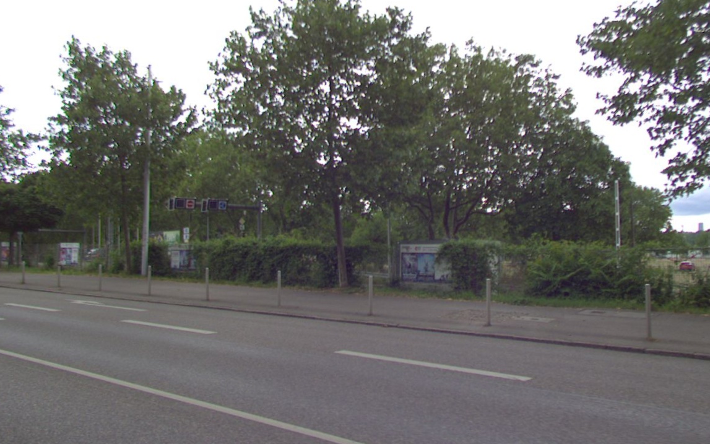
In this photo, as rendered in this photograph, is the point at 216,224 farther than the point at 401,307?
Yes

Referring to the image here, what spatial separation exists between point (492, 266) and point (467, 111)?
2261 centimetres

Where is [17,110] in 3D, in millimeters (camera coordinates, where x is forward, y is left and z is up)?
(40662, 21712, 6965)

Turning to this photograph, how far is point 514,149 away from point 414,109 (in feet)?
48.1

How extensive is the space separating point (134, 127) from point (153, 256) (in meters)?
5.79

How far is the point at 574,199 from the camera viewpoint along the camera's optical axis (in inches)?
1252

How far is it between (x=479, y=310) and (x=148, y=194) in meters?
17.6

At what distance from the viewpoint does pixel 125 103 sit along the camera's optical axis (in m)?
24.8

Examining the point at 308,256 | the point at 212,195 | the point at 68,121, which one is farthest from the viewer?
the point at 212,195

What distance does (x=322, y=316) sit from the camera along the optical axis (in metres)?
14.3

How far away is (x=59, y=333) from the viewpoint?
11.1 m

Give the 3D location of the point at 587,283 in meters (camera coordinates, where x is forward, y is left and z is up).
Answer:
(15.57, -5.95, -1.53)

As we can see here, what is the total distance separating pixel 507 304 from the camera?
15314 mm

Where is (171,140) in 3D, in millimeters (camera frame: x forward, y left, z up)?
(27253, 7944, 3440)

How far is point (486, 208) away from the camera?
43.3 m

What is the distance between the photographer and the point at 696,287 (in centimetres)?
1398

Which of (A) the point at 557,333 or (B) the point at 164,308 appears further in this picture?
(B) the point at 164,308

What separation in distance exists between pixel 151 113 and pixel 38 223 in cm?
1317

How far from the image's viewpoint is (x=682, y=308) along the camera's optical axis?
14.1m

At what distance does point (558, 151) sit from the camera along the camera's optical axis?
33106mm

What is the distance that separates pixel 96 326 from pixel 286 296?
7080 millimetres

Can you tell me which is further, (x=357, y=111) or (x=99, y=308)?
(x=357, y=111)

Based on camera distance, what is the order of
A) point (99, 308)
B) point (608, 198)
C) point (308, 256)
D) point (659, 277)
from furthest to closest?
point (608, 198) > point (308, 256) > point (99, 308) > point (659, 277)
